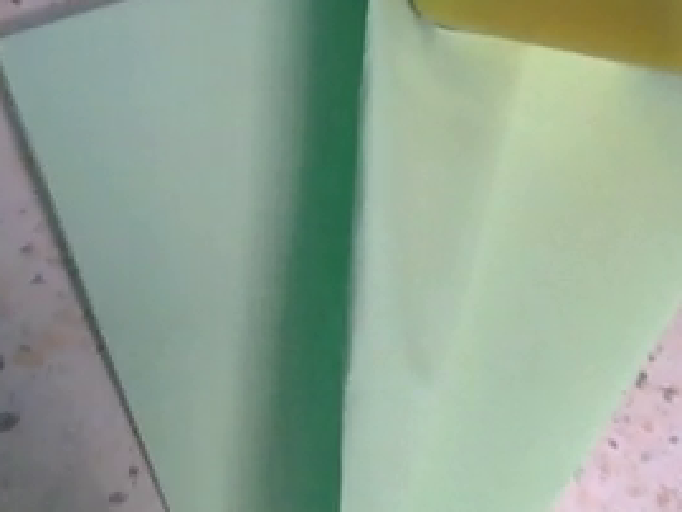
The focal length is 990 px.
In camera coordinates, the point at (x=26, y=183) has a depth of four inches.
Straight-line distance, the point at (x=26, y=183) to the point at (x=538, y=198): three inches.
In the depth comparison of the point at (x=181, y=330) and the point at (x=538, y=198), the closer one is the point at (x=181, y=330).
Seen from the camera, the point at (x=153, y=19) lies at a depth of four inches.
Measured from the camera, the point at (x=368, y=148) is five inches away.
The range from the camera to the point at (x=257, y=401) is four inches.
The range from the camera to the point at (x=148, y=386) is four inches.
